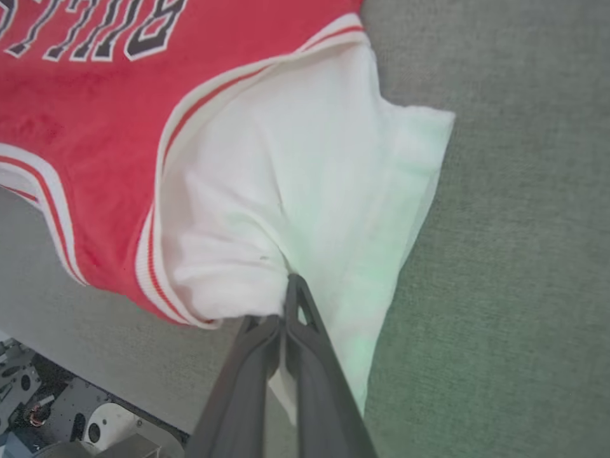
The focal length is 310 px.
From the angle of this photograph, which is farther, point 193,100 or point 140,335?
point 140,335

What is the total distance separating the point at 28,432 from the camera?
1.297 feet

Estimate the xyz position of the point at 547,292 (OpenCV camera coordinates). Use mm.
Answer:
(88, 23, 119)

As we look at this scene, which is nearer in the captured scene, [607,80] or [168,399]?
[607,80]

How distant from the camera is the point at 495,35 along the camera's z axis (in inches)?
4.90

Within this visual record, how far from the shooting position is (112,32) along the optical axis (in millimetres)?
156

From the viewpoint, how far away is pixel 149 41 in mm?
147

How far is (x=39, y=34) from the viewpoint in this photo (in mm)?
170

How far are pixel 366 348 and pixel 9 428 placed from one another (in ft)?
1.850

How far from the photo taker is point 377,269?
0.124m

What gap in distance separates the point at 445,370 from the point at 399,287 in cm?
3.6

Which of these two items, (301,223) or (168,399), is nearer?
(301,223)

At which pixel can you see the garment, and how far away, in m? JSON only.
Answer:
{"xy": [63, 107], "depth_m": 0.159}

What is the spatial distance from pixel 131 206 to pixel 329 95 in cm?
10.1

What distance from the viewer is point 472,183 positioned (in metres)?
0.126

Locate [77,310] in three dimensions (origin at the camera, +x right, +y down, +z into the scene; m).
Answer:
(-0.142, 0.051, 0.181)

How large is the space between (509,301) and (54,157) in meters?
0.220

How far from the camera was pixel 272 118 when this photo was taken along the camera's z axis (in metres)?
0.127
